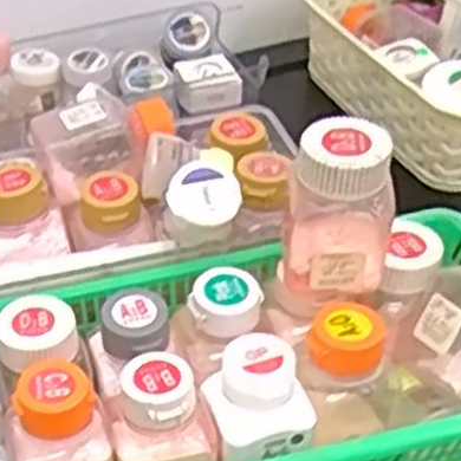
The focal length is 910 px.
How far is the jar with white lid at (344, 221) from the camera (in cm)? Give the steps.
Opposite edges: (344, 116), (325, 301)
Actual size ≈ 7.8 cm
Size in pixels = √((344 − 325)² + (301 − 116)²) = 186 px
Distance from the camera = focal length × actual size ÷ size in pixels = 910 × 7.8 ÷ 186 = 38.2 cm
